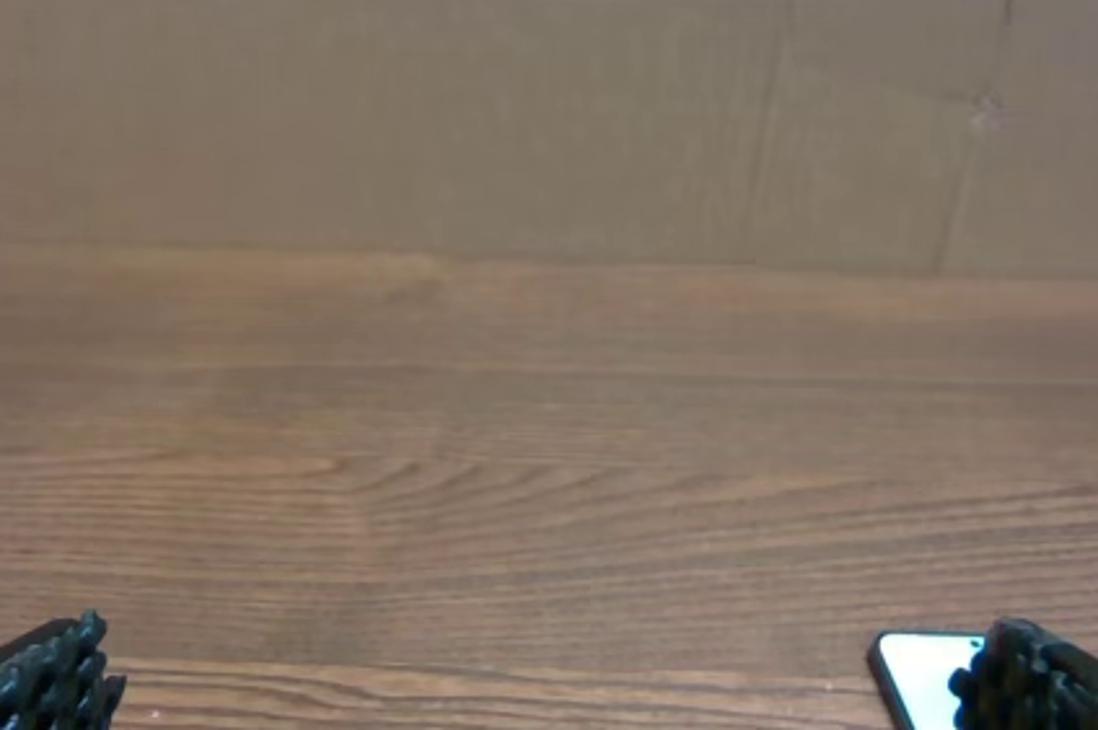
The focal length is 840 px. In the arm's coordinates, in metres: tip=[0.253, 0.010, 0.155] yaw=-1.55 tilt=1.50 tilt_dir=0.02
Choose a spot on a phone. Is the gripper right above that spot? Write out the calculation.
Phone: pixel (912, 656)
Going straight down, the gripper lands: below the picture
Gap right in the picture ≈ 0.153 m
Gap up in the picture ≈ 0.146 m
Picture right, in the arm's axes = (cos(yaw), sin(yaw)) = (cos(-1.55), sin(-1.55)) = (0.021, -1.000)
Picture up, in the arm's axes = (-sin(yaw), cos(yaw)) = (1.000, 0.021)
Move = gap right × picture right + gap up × picture up = 0.153 × (0.021, -1.000) + 0.146 × (1.000, 0.021) = (0.149, -0.150) m
Target = tip + move = (0.253, 0.010) + (0.149, -0.150) = (0.402, -0.140) m
Distance to move = √(0.149² + (-0.150)²) = 0.211 m
Lined up (within 0.02 m)? 0.211 ≥ 0.02, so no
